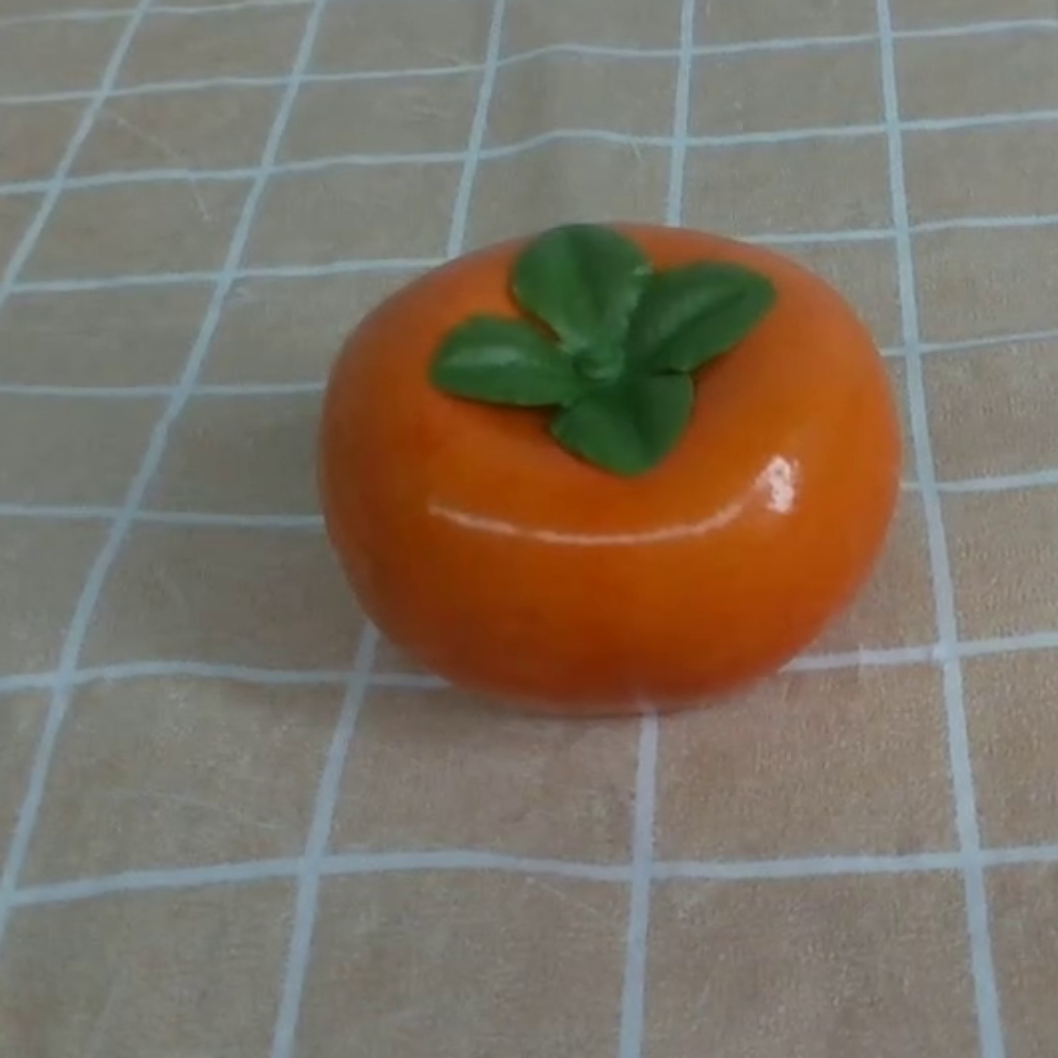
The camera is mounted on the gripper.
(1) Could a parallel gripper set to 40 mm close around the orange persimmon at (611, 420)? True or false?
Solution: false
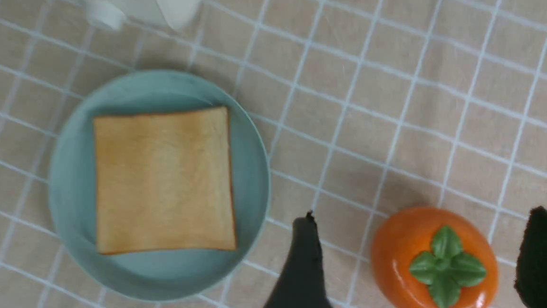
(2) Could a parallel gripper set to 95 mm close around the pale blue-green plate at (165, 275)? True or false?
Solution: false
